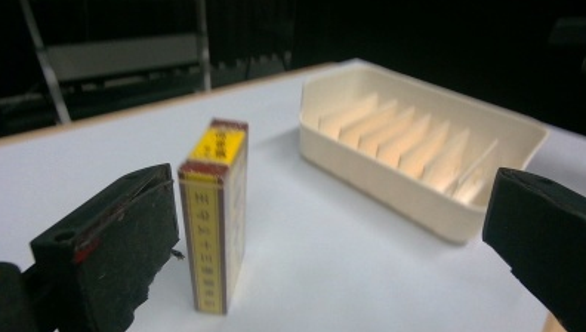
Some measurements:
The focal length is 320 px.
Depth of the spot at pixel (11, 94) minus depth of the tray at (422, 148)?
149.1 cm

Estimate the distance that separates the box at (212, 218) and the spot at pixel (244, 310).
9.3 cm

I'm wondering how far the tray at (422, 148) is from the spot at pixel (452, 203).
8.7 cm

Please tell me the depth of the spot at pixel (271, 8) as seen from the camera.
258.4 cm

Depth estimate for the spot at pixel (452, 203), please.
27.0 cm

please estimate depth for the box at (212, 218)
17.5 cm

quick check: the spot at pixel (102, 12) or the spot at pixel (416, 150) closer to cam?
the spot at pixel (416, 150)

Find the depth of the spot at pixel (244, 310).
22.9 cm

